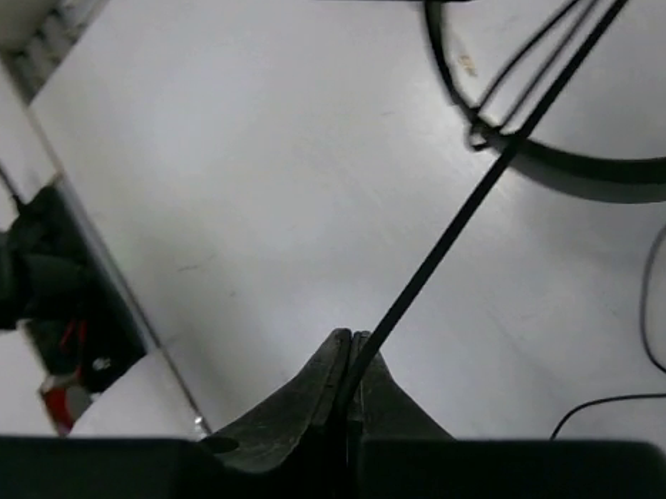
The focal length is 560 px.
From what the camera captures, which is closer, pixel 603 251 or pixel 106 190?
pixel 603 251

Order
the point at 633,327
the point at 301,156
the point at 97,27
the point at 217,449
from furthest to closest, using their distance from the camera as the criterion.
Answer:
the point at 97,27, the point at 301,156, the point at 633,327, the point at 217,449

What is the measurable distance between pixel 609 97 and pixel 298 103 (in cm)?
22.6

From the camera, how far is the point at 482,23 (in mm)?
382

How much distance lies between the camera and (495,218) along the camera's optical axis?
368mm

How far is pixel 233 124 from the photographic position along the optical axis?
0.473 m

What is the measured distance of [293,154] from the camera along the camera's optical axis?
17.49 inches

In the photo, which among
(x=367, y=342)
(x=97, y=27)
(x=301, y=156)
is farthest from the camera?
(x=97, y=27)

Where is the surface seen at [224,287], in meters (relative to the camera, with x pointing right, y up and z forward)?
(-0.088, -0.031, 0.465)

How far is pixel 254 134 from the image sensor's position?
1.517ft

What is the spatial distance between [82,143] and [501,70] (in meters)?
0.397

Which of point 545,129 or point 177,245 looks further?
point 177,245

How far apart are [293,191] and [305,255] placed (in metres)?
0.052

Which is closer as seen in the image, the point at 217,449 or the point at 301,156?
the point at 217,449

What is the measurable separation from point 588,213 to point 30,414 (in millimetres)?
534

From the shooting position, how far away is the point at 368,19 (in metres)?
0.422

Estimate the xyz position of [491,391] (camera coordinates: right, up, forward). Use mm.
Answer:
(105, -94, 361)

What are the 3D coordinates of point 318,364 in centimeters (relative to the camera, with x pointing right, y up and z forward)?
(-0.3, -2.4, 11.5)

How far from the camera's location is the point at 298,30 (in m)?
0.450

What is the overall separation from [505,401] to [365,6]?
30.3 cm

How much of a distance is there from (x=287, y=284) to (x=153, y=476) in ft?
1.332

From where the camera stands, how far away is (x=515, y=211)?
1.189 feet

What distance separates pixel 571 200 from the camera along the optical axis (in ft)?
1.137
